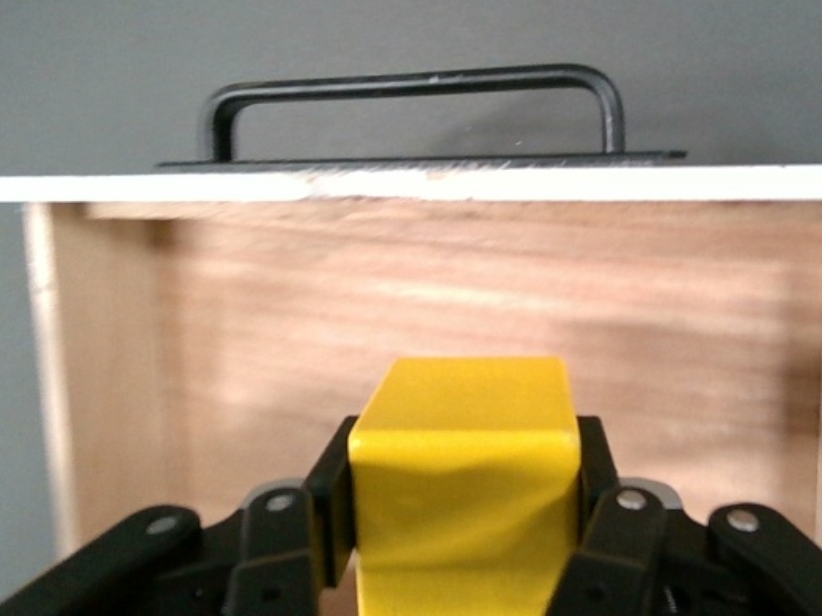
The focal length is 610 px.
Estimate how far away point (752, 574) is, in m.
0.096
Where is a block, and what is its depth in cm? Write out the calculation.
Position in the image: (461, 443)
Opposite edges: (354, 487), (577, 487)
Span in the image = 577 - 354 = 223 px
Actual span: about 4.6 cm
Distance from the camera = focal length * actual span / span in the image = 610 * 4.6 / 223 = 12.6 cm
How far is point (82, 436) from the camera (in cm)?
25.5
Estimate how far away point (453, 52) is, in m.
0.351
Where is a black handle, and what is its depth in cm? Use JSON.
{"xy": [231, 98], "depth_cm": 23.2}
